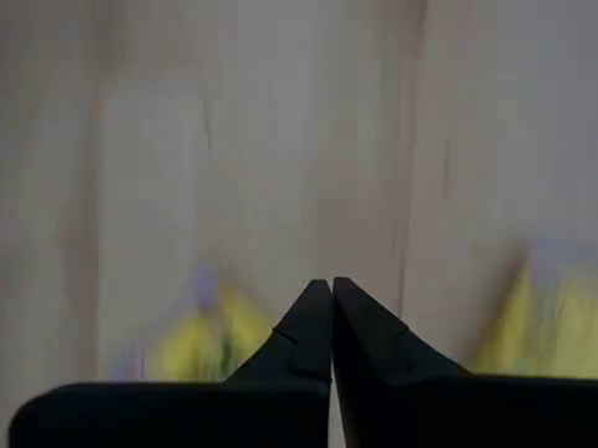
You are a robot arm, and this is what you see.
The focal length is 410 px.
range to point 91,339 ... 17.8 cm.
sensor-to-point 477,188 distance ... 17.3 cm.
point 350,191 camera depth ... 17.3 cm.
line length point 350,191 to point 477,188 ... 5.3 cm.
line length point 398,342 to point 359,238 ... 10.6 cm.
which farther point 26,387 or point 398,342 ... Point 26,387.
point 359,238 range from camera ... 17.4 cm.
